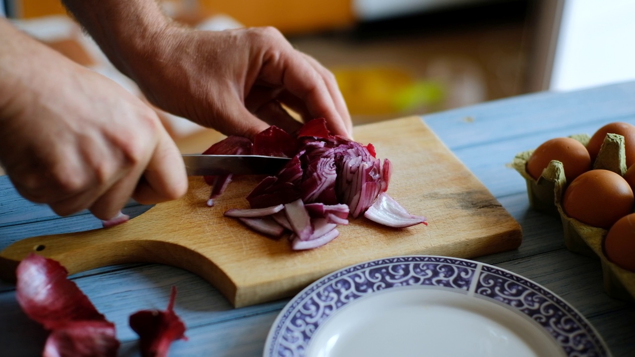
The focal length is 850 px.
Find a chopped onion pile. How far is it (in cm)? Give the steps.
Pixel: (314, 185)
Edge pixels: (206, 177), (424, 219)
Apparent span = √((424 - 206)² + (219 - 177)²) = 222 px
Real span ≈ 17.2 cm
Depth = focal length · real span / apparent span = 850 · 17.2 / 222 = 65.9 cm
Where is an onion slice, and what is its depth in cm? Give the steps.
Pixel: (391, 213)
Edge pixels: (369, 207), (426, 224)
Apparent span = √((426 - 369)² + (224 - 207)²) = 59 px
Real span ≈ 4.6 cm
Depth = focal length · real span / apparent span = 850 · 4.6 / 59 = 66.3 cm
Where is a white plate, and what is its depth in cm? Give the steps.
Pixel: (429, 314)
Edge pixels: (282, 311), (592, 327)
Apparent span = √((592 - 282)² + (327 - 311)²) = 310 px
Real span ≈ 20.5 cm
Depth = focal length · real span / apparent span = 850 · 20.5 / 310 = 56.2 cm
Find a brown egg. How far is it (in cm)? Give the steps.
Pixel: (562, 154)
Edge pixels: (527, 160), (590, 156)
Apparent span = √((590 - 527)² + (160 - 156)²) = 63 px
Real span ≈ 4.8 cm
Depth = focal length · real span / apparent span = 850 · 4.8 / 63 = 64.8 cm
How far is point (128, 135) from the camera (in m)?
0.548
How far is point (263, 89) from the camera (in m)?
0.804
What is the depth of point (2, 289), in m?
0.602
